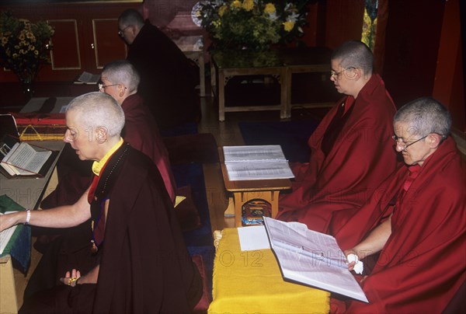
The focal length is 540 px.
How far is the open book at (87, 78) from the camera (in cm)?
631.2
